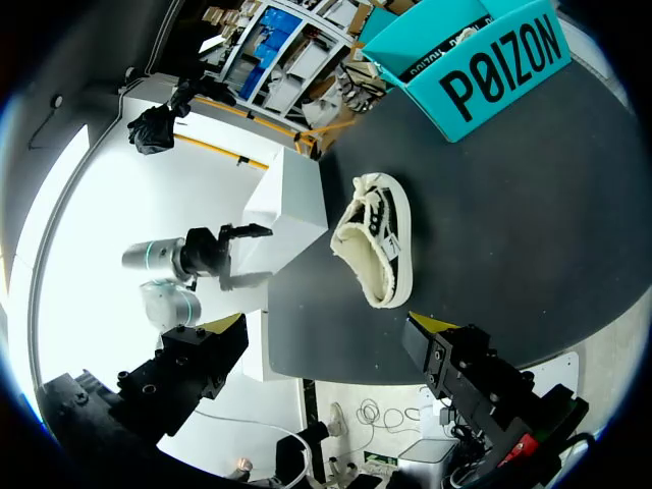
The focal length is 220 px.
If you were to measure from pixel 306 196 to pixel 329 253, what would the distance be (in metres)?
0.17

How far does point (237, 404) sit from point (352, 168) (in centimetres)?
169.5

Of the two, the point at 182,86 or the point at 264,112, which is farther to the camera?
the point at 264,112

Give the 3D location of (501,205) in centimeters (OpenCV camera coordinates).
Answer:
(25.3, -5.3, 23.2)

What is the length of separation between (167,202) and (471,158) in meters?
1.97

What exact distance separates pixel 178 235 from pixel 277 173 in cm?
124.6

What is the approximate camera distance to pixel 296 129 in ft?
7.77

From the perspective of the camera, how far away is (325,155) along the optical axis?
695 millimetres

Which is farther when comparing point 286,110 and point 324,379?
point 286,110

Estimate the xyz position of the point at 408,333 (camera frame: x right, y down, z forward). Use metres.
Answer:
(0.043, 0.048, 0.101)

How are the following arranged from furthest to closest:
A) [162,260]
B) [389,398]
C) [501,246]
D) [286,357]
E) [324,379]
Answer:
[389,398], [286,357], [324,379], [162,260], [501,246]

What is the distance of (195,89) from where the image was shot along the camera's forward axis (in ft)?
4.33

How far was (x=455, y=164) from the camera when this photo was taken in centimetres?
30.7

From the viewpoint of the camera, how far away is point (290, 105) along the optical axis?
2050 mm

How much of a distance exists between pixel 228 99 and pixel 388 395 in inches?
106.05

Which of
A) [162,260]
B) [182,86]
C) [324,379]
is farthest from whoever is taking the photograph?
[182,86]

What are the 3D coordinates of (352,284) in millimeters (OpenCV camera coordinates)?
(55, 91, 453)

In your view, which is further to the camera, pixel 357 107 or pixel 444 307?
pixel 357 107

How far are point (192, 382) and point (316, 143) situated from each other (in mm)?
2591

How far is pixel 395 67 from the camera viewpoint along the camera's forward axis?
1.277 feet

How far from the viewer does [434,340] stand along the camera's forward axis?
7.6cm

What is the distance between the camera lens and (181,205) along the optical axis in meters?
1.51

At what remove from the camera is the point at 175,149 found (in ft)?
5.25
